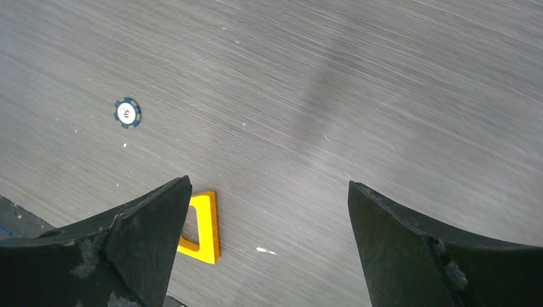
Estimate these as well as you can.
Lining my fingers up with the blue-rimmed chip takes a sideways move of 18.7 cm to the left.
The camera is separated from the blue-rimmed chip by 35.7 cm.
